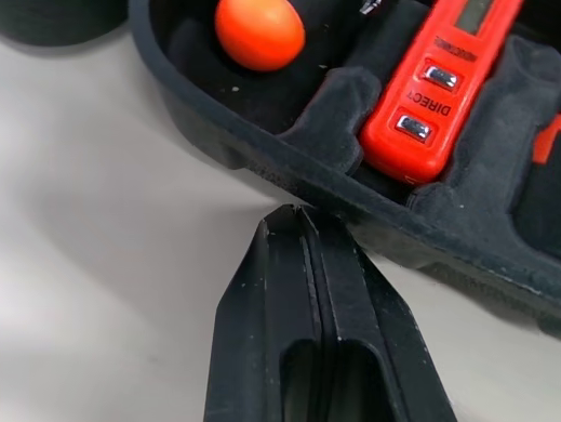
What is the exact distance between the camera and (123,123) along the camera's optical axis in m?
0.107

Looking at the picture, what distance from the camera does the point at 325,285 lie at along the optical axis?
0.219 ft

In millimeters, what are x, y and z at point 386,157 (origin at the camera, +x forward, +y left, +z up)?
(99, -24, 12)

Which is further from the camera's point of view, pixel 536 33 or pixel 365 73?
pixel 536 33

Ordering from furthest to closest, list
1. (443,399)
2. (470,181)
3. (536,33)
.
(536,33) → (470,181) → (443,399)

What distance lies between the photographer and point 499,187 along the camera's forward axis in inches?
3.80

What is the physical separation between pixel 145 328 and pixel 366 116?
2.72 inches

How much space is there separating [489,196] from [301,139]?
4.3cm

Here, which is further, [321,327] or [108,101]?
[108,101]

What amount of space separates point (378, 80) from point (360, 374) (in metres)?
0.070

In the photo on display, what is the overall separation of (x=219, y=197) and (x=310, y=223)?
0.030 metres

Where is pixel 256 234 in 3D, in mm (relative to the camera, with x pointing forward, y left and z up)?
(86, 5, -5)

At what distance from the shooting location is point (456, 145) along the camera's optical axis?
0.101 meters

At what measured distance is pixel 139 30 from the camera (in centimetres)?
8.3

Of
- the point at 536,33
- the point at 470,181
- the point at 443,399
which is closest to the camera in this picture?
the point at 443,399

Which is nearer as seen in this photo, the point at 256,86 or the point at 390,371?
the point at 390,371

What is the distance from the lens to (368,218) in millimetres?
80

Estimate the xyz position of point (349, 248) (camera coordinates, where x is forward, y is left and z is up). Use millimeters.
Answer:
(75, -12, -6)

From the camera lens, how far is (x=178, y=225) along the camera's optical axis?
4.00 inches

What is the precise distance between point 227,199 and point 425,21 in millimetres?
67

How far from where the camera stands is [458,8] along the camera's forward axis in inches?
4.24

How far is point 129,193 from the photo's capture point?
10.2 cm

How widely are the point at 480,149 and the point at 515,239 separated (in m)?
0.022
